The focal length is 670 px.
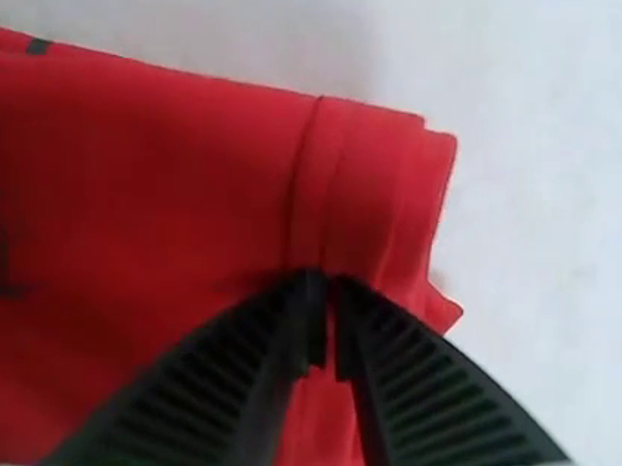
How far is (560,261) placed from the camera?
0.156 meters

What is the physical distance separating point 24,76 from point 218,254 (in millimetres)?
49

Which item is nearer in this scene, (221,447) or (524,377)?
(221,447)

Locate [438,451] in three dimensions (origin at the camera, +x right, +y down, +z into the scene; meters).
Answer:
(0.017, 0.028, 0.087)

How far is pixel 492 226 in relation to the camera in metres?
0.154

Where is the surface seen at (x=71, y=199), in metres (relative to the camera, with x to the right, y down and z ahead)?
(-0.046, -0.007, 0.134)

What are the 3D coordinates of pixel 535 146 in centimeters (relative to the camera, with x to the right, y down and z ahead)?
(5.0, -1.9, 14.6)

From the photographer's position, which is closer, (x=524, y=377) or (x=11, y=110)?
(x=11, y=110)

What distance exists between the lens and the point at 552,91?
0.141 metres

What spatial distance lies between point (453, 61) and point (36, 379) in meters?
0.114

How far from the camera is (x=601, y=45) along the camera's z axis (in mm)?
136

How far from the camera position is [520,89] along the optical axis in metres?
0.141

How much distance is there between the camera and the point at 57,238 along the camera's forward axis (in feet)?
0.454

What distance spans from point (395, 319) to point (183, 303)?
0.161 ft

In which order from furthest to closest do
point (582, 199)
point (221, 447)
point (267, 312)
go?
point (582, 199) → point (267, 312) → point (221, 447)

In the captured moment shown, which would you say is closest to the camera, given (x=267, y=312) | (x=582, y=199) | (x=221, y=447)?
(x=221, y=447)

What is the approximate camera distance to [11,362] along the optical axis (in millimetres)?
154

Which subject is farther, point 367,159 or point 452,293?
point 452,293

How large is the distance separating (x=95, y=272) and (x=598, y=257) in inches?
4.43

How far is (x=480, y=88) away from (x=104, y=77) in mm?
77

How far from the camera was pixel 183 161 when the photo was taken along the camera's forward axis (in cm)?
12.7

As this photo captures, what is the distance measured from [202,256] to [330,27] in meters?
0.055

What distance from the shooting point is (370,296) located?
0.122 m
